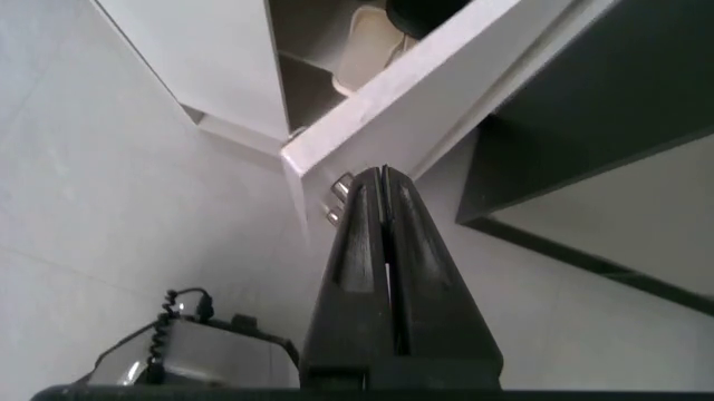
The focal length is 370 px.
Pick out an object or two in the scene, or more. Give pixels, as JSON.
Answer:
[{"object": "door handle", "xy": [340, 196]}, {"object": "open cabinet door", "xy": [447, 90]}]

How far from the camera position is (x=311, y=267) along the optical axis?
809 mm
